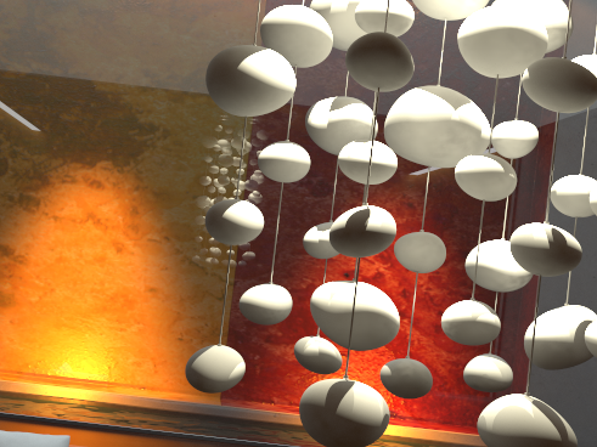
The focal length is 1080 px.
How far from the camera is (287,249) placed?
604 centimetres

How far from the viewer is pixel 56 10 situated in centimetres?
593

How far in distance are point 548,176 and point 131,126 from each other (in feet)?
7.72

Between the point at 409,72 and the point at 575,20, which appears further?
the point at 575,20

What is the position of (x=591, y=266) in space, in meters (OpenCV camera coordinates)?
(1.63, 0.24, 6.20)

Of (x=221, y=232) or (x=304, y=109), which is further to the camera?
(x=304, y=109)

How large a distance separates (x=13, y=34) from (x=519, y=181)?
116 inches

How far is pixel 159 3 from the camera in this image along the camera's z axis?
5989mm

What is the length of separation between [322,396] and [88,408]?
4917 mm

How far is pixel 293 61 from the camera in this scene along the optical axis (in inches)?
62.8

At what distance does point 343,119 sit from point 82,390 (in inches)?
177

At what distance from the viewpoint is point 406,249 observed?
5.24 ft

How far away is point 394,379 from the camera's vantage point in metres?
1.59

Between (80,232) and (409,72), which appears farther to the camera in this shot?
(80,232)

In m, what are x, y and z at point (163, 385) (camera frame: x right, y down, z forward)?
(-0.75, 0.90, 5.96)

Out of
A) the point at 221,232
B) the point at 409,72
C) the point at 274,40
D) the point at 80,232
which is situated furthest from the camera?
the point at 80,232

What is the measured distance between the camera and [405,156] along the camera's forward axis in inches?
64.1

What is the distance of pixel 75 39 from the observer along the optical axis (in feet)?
19.5

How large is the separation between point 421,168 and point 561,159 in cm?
79

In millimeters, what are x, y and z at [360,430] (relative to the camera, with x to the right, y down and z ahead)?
(68, 229, 1202)

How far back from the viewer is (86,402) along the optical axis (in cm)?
591

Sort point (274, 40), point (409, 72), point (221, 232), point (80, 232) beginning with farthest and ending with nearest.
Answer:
point (80, 232) → point (274, 40) → point (221, 232) → point (409, 72)

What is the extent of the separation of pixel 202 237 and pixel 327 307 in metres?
4.59
